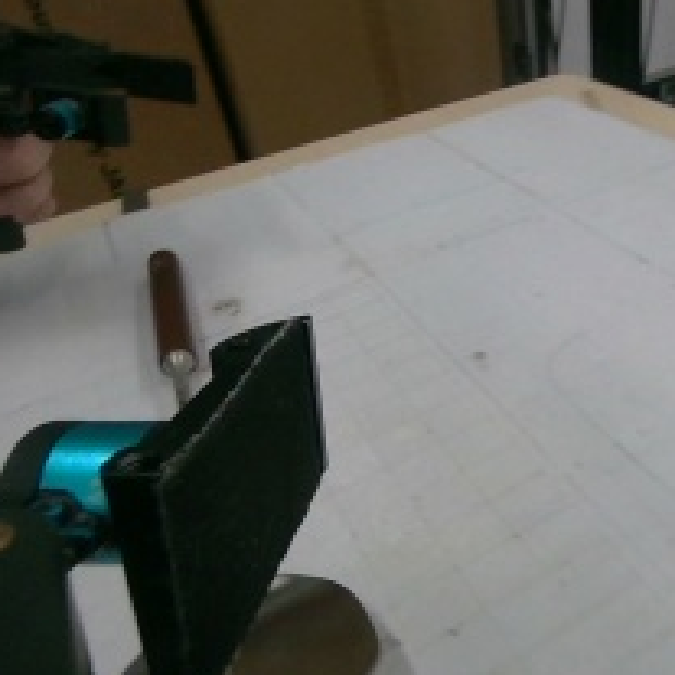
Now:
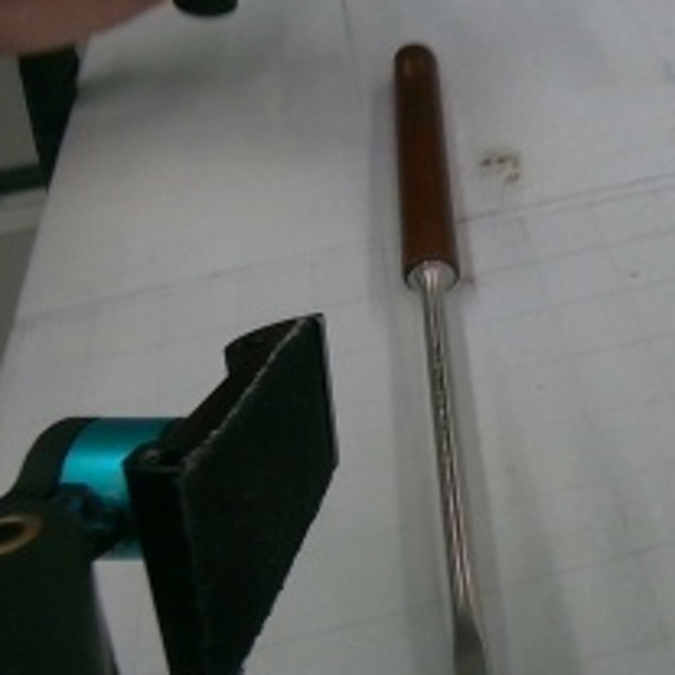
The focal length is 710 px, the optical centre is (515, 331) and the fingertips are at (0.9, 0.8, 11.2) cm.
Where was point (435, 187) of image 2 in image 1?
[178, 320]
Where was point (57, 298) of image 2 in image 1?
out of view
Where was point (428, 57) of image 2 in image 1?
[171, 255]
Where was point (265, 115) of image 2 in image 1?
[53, 313]
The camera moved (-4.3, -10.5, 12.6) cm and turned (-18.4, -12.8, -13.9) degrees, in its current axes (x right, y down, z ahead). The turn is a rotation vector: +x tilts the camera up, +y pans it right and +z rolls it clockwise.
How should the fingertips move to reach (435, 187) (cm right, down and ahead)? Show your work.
Same point in image 1: (178, 320)
Lens distortion: small
With the camera's turn undone = (178, 320) rotated by (18.4, 12.8, 13.9) degrees = (379, 30)
Disparity in y = 30 - 187 = -157 px
Pixels from centre = 30 - 331 = -301 px
Depth = (focal length * move down - pixels from centre * move ahead) / disparity = (710 * (-10.5) - (-301) * 12.6) / (-157) = (-7455 - (-3792.6)) / (-157) = -3662.4 / (-157) = 23.3 cm
Right of the camera = (x - centre x) * depth / focal length = (435 - 515) * 23.3 / 710 = -2.6 cm
Down from the camera = (y - centre y) * depth / focal length = (187 - 331) * 23.3 / 710 = -4.7 cm
From the fingertips = (right, down, depth) - fingertips = (-2.6, -4.7, 23.3) - (0.9, 0.8, 11.2) = (-3.5, -5.5, 12.1) cm
Between the fingers? no
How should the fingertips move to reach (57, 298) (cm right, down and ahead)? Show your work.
Same point in image 1: out of view, so can't triangulate
Depth by eye ~ 23.3 cm
Right of the camera ~ -15.2 cm
Down from the camera ~ -1.1 cm
From the fingertips = (right, down, depth) - fingertips = (-15.2, -1.1, 23.3) - (0.9, 0.8, 11.2) = (-16.1, -1.9, 12.1) cm
Between the fingers? no
